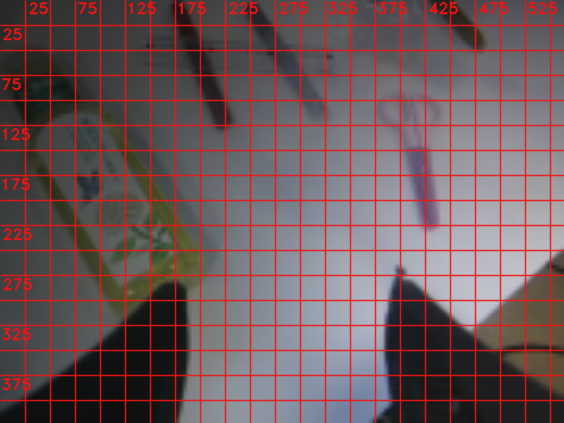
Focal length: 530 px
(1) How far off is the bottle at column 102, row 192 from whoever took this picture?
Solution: The z-distance from the camera to the bottle at column 102, row 192 is 31.7 centimetres.
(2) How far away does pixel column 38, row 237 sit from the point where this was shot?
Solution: The depth of pixel column 38, row 237 is 36.4 centimetres.
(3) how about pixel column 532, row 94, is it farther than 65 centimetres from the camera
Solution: nope
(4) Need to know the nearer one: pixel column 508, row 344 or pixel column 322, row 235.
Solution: Of pixel column 508, row 344 and pixel column 322, row 235, the one in front from the camera's view is pixel column 322, row 235.
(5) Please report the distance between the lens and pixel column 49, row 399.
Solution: The distance between the lens and pixel column 49, row 399 is 7.5 centimetres.
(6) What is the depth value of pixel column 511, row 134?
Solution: In camera coordinates, pixel column 511, row 134 has a depth of 44.7 centimetres.
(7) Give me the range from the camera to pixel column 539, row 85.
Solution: From the look of it, pixel column 539, row 85 is 47.2 centimetres from the camera.
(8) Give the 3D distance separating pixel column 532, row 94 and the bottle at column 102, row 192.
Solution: The bottle at column 102, row 192 lies at a distance from pixel column 532, row 94 of about 37.4 centimetres.
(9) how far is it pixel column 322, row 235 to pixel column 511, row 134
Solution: A straight line from pixel column 322, row 235 to pixel column 511, row 134 would be 19.3 centimetres long.
